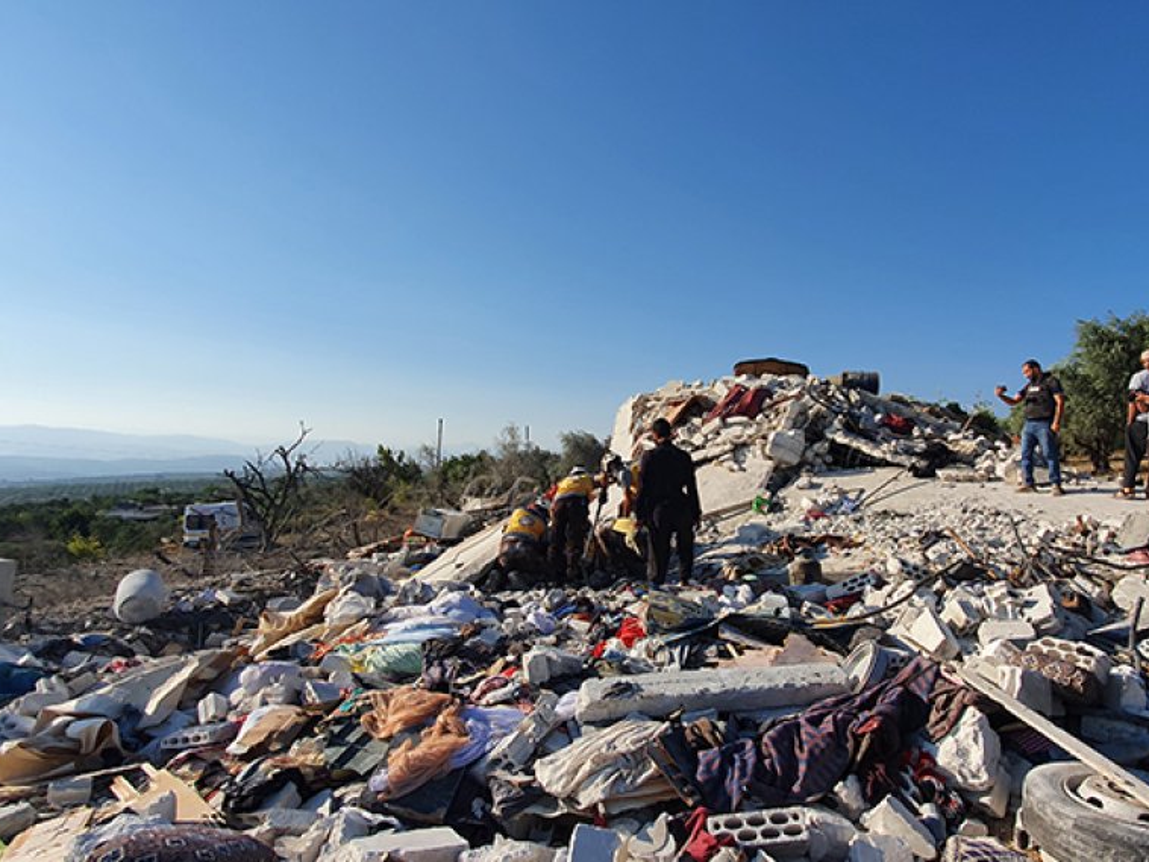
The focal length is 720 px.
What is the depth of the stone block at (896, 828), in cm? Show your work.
Endpoints: (862, 815), (938, 855)
Actual size ≈ 33.8 cm
Size in the image = sqrt((938 - 862)^2 + (855 - 815)^2) = 86 px
Depth = focal length * actual size / size in the image = 720 * 33.8 / 86 = 283.0 cm
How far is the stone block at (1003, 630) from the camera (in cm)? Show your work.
Endpoints: (976, 634), (1034, 629)
Actual size ≈ 34.6 cm
Size in the image = sqrt((1034 - 976)^2 + (634 - 629)^2) = 58 px
Depth = focal length * actual size / size in the image = 720 * 34.6 / 58 = 429.5 cm
